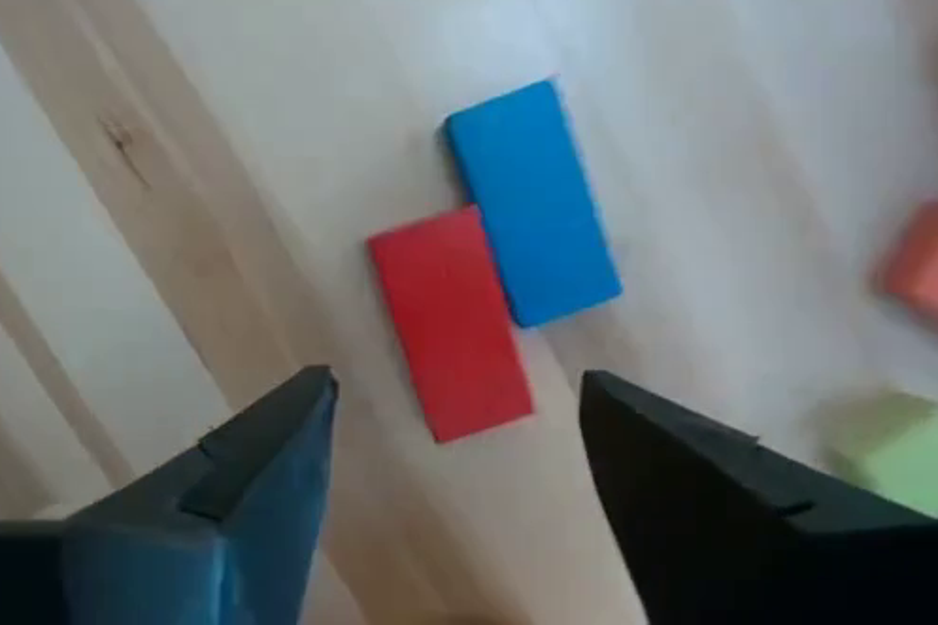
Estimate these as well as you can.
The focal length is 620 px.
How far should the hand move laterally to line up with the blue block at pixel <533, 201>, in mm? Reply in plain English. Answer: Measured sideways from the fingers, the position of the blue block at pixel <533, 201> is 24 mm right.
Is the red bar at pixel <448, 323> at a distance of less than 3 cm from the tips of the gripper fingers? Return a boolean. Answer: false
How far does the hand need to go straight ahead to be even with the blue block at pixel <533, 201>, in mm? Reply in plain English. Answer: Ignoring sideways offset, the blue block at pixel <533, 201> is ahead of the fingertips along the gripper's axis by 67 mm.
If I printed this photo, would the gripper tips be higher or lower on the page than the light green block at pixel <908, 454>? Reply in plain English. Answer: The gripper tips are higher in the photo.
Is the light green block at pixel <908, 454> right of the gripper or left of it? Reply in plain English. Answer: Relative to the end effector, the light green block at pixel <908, 454> falls on the right.
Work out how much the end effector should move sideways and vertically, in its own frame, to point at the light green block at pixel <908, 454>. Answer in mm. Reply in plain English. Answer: In the gripper frame, pointing the fingers straight at the light green block at pixel <908, 454> calls for a shift of 142 mm right and 55 mm down.
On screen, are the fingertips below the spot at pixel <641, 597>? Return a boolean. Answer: False.
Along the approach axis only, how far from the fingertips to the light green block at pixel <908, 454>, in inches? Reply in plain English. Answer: The fingertips would draw even with the light green block at pixel <908, 454> after a forward move of 2.4 in.
